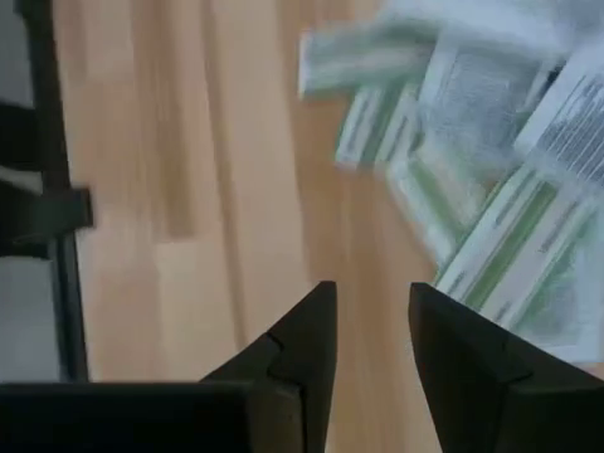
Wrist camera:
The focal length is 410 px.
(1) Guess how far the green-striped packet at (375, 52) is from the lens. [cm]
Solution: 18.7cm.
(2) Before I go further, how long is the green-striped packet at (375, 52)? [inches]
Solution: 2.6in.
